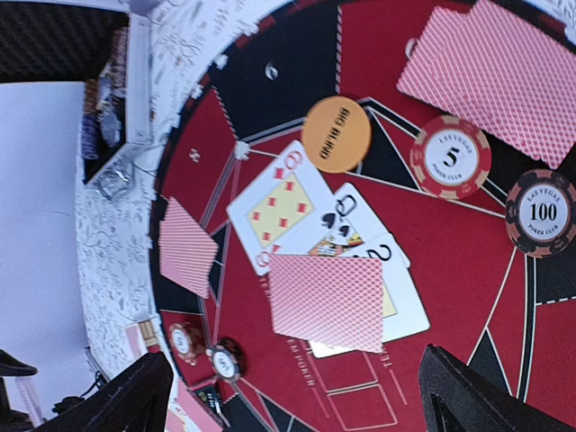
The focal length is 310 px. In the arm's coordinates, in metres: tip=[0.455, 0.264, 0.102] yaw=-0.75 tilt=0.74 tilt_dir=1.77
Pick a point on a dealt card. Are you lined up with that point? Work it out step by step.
Dealt card: at (289, 195)
Where the gripper would land, going straight down: (391, 294)
Error right in the image ≈ -0.073 m
Error up in the image ≈ 0.061 m
Image right, in the arm's axes = (cos(yaw), sin(yaw)) = (cos(-0.75), sin(-0.75)) = (0.732, -0.682)
Image up, in the arm's axes = (-sin(yaw), cos(yaw)) = (0.682, 0.732)
Move = error right * image right + error up * image up = -0.073 * (0.732, -0.682) + 0.061 * (0.682, 0.732) = (-0.012, 0.094) m
New position = tip + move = (0.455, 0.264) + (-0.012, 0.094) = (0.443, 0.358) m
Distance to move = sqrt((-0.012)^2 + 0.094^2) = 0.095 m
Lined up (within 0.02 m)? 0.095 >= 0.02, so no
